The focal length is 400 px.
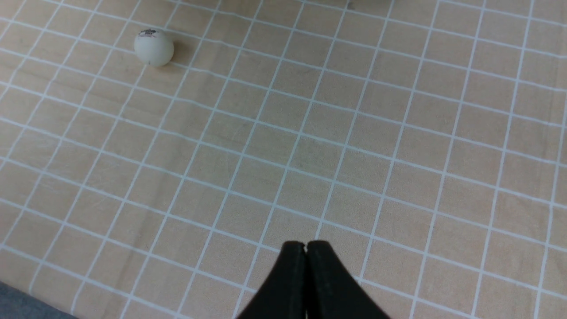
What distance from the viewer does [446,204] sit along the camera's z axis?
373 mm

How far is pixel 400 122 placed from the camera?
15.88 inches

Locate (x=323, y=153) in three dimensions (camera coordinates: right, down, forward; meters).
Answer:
(0.031, -0.014, 0.399)

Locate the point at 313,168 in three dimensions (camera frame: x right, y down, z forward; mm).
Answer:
(21, 1, 395)

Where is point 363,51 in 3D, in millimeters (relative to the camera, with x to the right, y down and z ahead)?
(77, -124, 433)

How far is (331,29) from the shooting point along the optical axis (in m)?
0.45

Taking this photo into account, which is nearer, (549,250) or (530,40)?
(549,250)

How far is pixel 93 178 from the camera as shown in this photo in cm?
41.0

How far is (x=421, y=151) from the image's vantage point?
1.285 feet

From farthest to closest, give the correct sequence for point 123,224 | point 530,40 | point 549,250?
point 530,40 > point 123,224 > point 549,250

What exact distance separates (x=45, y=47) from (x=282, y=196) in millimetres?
334

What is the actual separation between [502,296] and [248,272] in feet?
0.72

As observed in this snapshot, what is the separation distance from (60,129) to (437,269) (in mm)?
405

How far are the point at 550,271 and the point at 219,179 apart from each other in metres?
0.31

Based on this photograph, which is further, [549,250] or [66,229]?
[66,229]

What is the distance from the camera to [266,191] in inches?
15.40

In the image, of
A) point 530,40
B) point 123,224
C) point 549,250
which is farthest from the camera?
point 530,40

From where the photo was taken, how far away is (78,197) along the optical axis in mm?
405

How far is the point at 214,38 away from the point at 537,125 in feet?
1.14

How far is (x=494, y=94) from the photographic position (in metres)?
0.41

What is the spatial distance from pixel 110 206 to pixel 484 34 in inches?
16.69

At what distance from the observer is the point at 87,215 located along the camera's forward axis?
1.305 feet

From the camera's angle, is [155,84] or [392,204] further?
[155,84]
